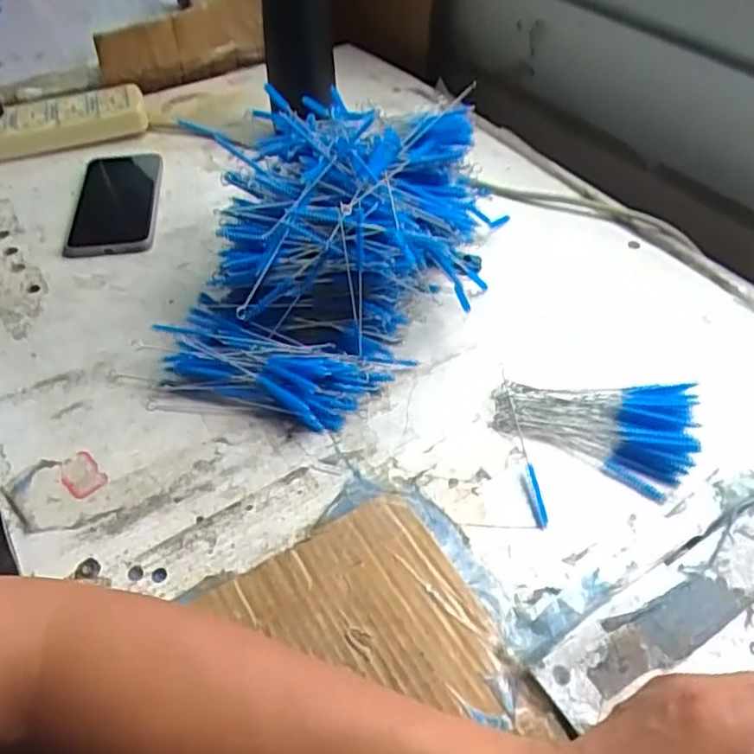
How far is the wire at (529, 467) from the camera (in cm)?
45.3
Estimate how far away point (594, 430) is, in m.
0.450
